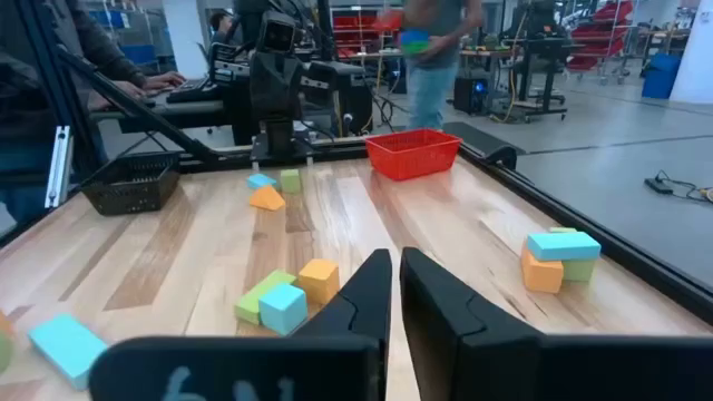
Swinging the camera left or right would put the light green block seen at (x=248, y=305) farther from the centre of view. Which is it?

Right

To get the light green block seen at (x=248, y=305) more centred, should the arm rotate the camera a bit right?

No

